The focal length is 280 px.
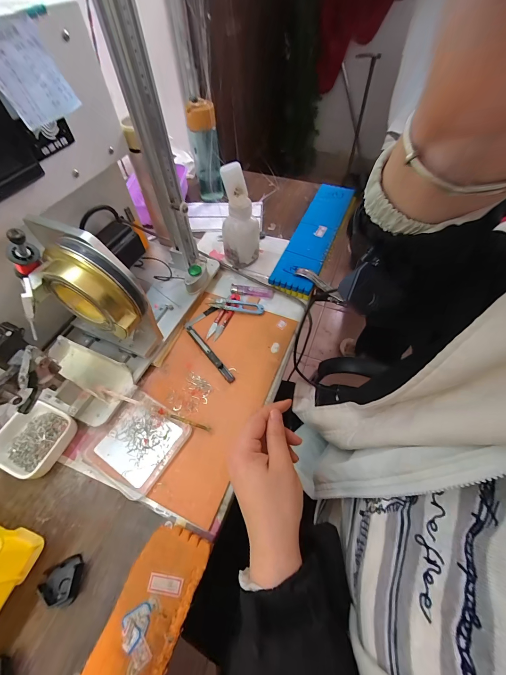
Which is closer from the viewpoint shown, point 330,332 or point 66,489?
point 66,489

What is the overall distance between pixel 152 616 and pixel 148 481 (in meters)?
0.124

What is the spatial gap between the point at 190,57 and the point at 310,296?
35.50 inches

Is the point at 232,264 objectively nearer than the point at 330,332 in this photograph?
Yes

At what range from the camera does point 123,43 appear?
10.92 inches

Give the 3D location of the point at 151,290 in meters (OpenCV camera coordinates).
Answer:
(-0.183, -0.085, 0.495)

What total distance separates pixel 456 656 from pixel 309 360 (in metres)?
1.071

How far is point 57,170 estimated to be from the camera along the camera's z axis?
34.1 cm

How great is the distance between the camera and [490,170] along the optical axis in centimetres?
12.3

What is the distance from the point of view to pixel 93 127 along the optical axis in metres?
0.363

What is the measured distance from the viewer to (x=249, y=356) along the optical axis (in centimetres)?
43.8

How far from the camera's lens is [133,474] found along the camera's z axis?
0.345 meters

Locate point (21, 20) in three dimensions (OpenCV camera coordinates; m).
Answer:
(-0.220, -0.301, 0.261)

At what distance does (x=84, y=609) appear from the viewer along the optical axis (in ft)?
0.934

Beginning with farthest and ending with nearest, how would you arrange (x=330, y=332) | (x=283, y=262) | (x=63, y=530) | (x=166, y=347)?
(x=330, y=332)
(x=283, y=262)
(x=166, y=347)
(x=63, y=530)

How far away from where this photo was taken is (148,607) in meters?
0.273

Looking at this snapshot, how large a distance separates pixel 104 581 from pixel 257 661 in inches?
7.64

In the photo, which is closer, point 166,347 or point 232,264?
point 166,347

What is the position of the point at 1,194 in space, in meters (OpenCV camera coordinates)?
(-0.266, -0.151, 0.291)

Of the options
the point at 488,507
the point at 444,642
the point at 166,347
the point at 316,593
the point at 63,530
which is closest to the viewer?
the point at 444,642

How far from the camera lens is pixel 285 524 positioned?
0.238 meters

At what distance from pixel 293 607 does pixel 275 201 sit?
28.23 inches

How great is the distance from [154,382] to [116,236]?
235mm
